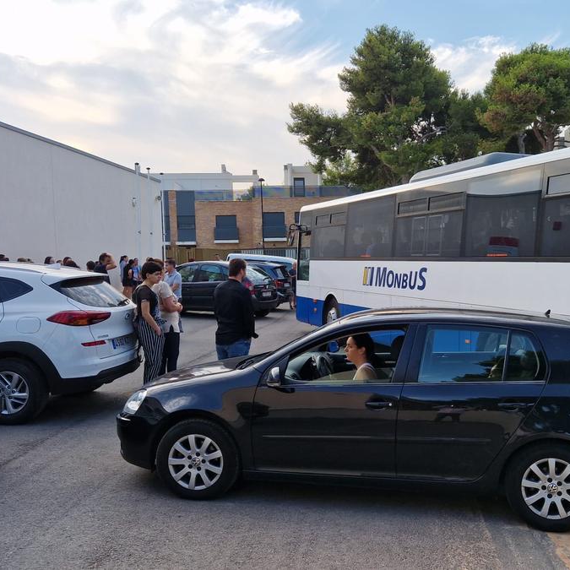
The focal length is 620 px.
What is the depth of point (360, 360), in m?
4.89
